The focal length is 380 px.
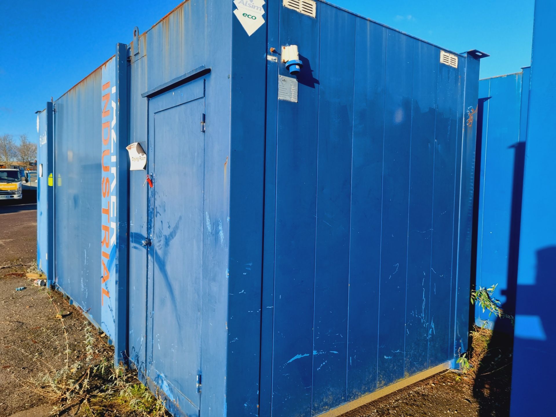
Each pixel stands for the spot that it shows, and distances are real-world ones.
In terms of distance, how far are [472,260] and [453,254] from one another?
1.29 m

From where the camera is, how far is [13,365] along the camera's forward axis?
358 centimetres

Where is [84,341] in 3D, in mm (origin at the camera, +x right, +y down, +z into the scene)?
(-2074, 1428, 4094)

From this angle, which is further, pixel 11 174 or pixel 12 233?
pixel 11 174

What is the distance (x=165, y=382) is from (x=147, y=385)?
371 mm

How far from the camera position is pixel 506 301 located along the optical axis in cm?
426

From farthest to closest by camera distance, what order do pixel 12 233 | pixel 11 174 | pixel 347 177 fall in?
pixel 11 174 > pixel 12 233 > pixel 347 177

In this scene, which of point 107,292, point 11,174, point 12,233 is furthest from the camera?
point 11,174

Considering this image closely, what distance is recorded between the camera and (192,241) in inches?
102

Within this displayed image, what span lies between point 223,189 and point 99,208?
248 cm

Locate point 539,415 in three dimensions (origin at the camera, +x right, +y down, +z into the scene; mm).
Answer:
(987, 781, 1438)

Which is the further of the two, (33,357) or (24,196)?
(24,196)

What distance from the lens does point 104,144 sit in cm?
395

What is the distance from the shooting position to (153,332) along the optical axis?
309 cm

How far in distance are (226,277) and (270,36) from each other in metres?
1.49

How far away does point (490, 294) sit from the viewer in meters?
4.30

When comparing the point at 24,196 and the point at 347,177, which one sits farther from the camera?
the point at 24,196

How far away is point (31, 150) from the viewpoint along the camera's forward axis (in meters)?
56.1

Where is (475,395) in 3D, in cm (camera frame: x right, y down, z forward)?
(166, 157, 320)

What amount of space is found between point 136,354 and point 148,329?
1.31 feet

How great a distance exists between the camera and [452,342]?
140 inches

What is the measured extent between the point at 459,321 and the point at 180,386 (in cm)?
256

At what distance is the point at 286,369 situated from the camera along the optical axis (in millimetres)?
2510
